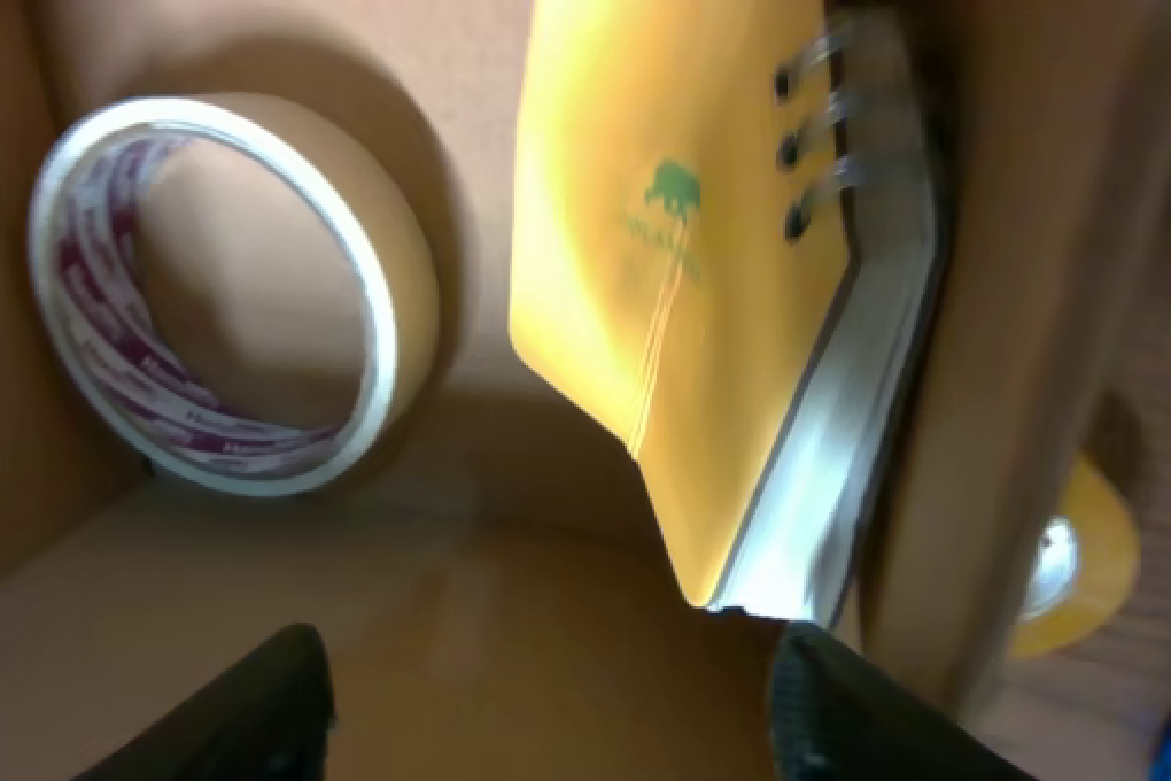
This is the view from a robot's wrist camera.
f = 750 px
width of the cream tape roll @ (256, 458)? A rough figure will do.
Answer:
0.09 meters.
